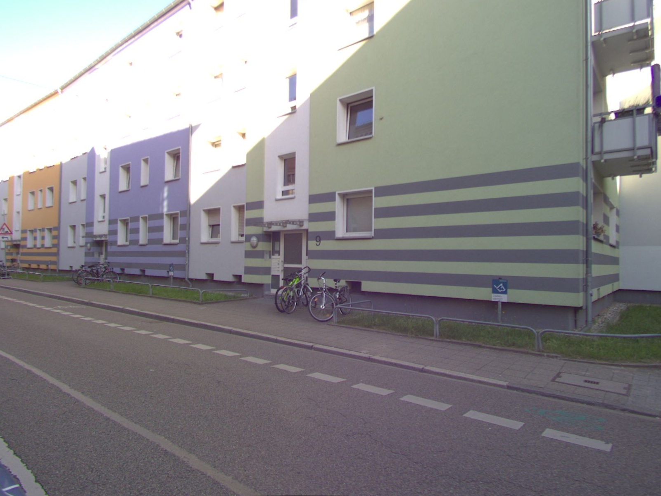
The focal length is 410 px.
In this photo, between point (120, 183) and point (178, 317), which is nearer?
point (178, 317)

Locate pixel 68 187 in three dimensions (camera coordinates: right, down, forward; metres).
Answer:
(-16.84, -3.80, 25.44)

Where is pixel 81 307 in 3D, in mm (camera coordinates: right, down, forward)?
(-8273, 1917, 13206)

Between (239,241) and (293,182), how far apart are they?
295 centimetres

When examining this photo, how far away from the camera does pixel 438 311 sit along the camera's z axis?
10.3 meters

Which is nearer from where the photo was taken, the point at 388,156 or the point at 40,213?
the point at 388,156

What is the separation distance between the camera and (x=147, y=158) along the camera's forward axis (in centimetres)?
1912

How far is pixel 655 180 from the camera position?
15281mm

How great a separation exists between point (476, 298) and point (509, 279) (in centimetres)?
83

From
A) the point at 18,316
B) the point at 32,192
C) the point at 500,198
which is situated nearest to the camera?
the point at 500,198

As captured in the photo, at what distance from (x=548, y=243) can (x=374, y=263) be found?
417 cm

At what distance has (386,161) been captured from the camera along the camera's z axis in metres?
11.1

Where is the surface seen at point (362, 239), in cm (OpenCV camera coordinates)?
(87, -23, 1151)

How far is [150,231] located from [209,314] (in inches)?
376

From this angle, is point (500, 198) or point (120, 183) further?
point (120, 183)

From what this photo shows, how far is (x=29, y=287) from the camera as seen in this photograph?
19353mm

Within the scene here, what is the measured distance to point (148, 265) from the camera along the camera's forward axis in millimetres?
18737

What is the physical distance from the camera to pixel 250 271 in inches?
564

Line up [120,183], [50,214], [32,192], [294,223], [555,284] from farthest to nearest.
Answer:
[32,192], [50,214], [120,183], [294,223], [555,284]

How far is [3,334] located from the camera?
7632mm

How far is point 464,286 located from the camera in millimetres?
9709

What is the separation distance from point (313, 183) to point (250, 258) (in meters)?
3.62

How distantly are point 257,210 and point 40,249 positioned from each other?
74.7 ft
